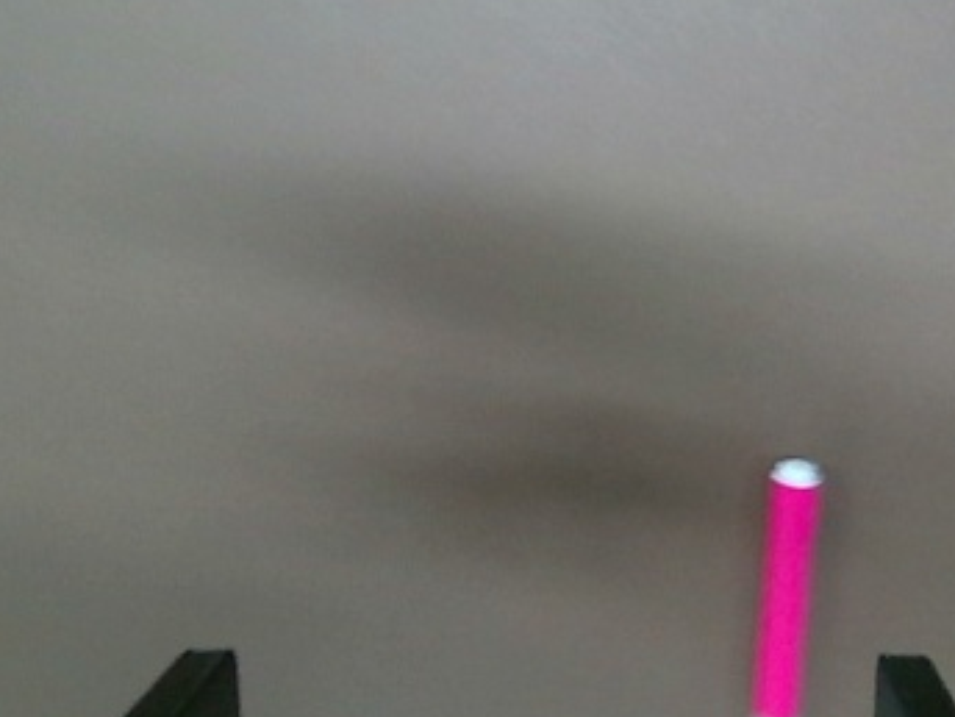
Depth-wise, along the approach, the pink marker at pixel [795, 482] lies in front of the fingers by 20.3cm.
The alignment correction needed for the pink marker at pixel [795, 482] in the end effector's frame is 6.7cm to the right and 2.8cm down.
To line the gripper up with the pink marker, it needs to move 6.7cm to the right.
